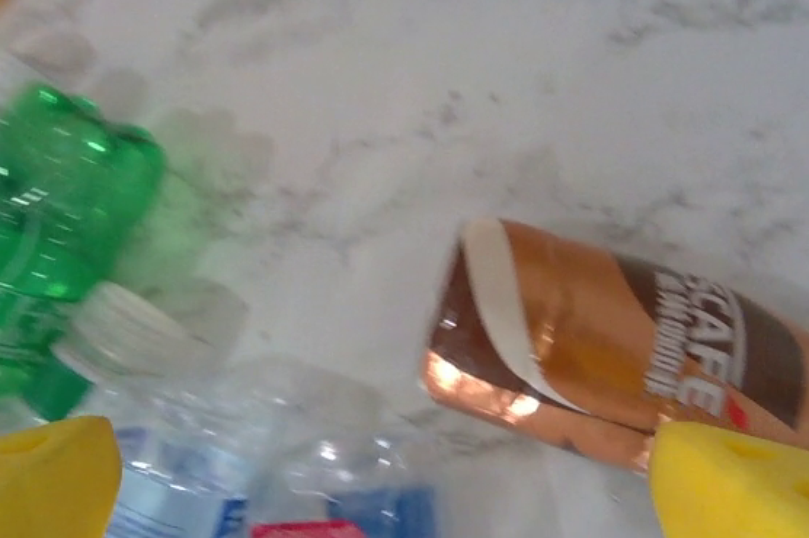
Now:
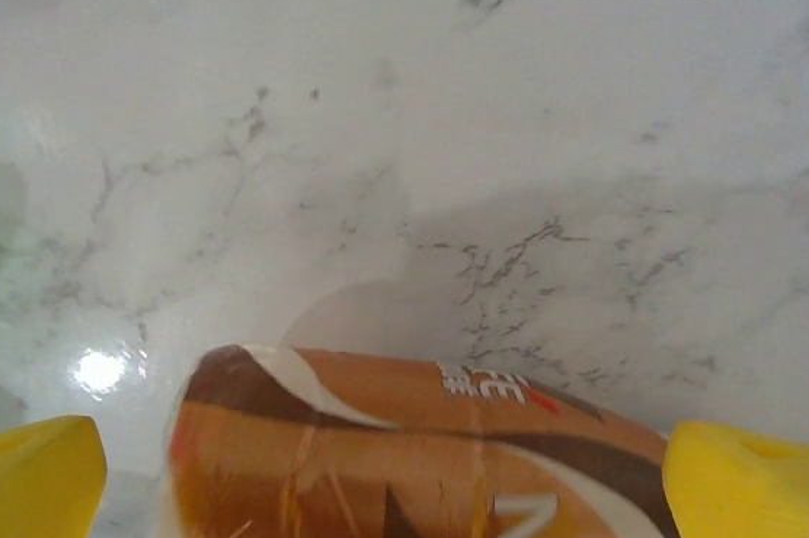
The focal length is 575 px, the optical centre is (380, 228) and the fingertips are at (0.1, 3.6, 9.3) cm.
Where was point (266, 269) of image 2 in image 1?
[445, 217]
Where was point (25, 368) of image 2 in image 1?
[253, 280]
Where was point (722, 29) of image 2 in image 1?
out of view
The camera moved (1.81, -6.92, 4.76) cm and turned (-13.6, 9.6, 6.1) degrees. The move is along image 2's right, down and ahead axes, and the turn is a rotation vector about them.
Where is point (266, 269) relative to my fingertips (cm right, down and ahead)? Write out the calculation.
Same point in image 1: (445, 217)
Lens distortion: small
With the camera's turn undone = (445, 217) rotated by (13.6, -9.6, -6.1) degrees = (340, 76)
Parallax in y = 76 - 269 = -193 px
Pixels from centre = 76 - 228 = -152 px
Depth = (focal length · move down - pixels from centre · move ahead) / parallax = (575 · (-6.92) - (-152) · 4.76) / (-193) = (-3979 - (-723.52)) / (-193) = -3255.48 / (-193) = 16.9 cm
Right of the camera = (x - centre x) · depth / focal length = (266 - 380) · 16.9 / 575 = -3.4 cm
Down from the camera = (y - centre y) · depth / focal length = (269 - 228) · 16.9 / 575 = 1.2 cm
From the fingertips = (right, down, depth) - fingertips = (-3.4, 1.2, 16.9) - (0.1, 3.6, 9.3) = (-3.5, -2.4, 7.6) cm
Is that point where the fingertips would close? no
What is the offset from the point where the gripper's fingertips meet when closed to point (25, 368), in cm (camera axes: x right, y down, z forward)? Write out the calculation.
Same point in image 1: (253, 280)
Lens distortion: small
With the camera's turn undone = (253, 280) rotated by (13.6, -9.6, -6.1) degrees = (145, 161)
Parallax in y = 161 - 368 = -207 px
Pixels from centre = 161 - 228 = -67 px
Depth = (focal length · move down - pixels from centre · move ahead) / parallax = (575 · (-6.92) - (-67) · 4.76) / (-207) = (-3979 - (-318.92)) / (-207) = -3660.08 / (-207) = 17.7 cm
Right of the camera ≈ -11.1 cm
Down from the camera ≈ 4.4 cm
From the fingertips = (right, down, depth) - fingertips = (-11.1, 4.4, 17.7) - (0.1, 3.6, 9.3) = (-11.2, 0.8, 8.4) cm
Is that point where the fingertips would close? no
